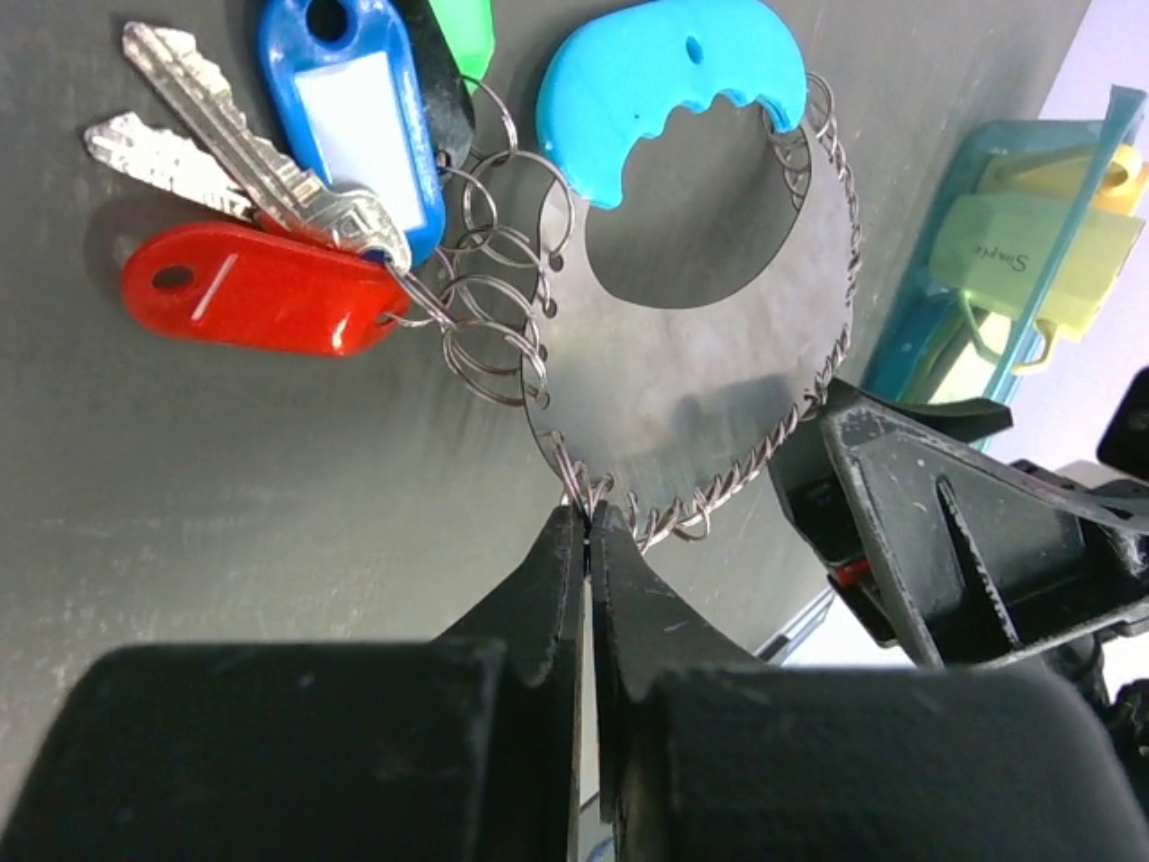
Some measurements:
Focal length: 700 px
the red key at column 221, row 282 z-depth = 10.4 cm
